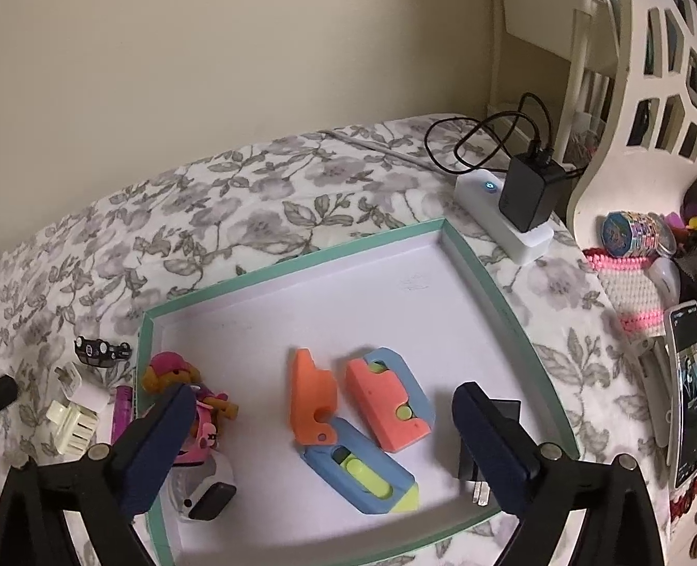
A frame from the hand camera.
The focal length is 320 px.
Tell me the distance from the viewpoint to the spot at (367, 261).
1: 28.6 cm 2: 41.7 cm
1: 28.6 cm
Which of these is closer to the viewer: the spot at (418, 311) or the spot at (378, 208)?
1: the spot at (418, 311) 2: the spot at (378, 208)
1: the spot at (418, 311)
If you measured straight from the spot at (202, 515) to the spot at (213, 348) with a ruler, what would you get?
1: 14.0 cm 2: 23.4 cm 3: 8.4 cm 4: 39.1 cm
1: 14.0 cm
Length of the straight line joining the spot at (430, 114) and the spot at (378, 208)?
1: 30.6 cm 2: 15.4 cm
1: 30.6 cm
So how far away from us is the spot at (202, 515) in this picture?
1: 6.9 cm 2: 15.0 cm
2: 15.0 cm
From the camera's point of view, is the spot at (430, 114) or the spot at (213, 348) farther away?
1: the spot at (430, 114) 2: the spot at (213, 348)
1: the spot at (430, 114)
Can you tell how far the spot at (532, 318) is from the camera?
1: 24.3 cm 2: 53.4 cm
1: 24.3 cm
